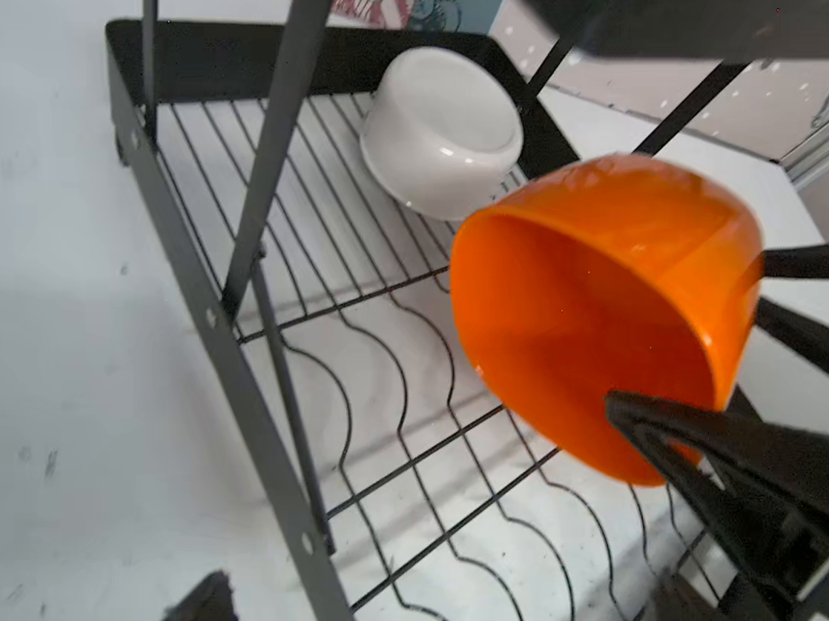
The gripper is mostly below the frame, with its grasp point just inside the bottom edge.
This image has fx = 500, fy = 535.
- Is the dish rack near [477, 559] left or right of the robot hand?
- For the dish rack near [477, 559], it's right.
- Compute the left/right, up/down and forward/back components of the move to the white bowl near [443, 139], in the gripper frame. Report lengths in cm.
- You'd move 0.7 centimetres right, 3.6 centimetres up and 25.1 centimetres forward.
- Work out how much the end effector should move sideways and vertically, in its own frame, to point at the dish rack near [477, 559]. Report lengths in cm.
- Aligning the claw with the dish rack near [477, 559] in the gripper's frame takes 2.3 centimetres right and 14.2 centimetres down.
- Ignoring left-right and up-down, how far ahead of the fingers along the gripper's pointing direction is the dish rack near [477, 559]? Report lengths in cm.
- The dish rack near [477, 559]: 11.8 centimetres.
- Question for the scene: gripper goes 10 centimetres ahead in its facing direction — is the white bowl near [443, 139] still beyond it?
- Yes
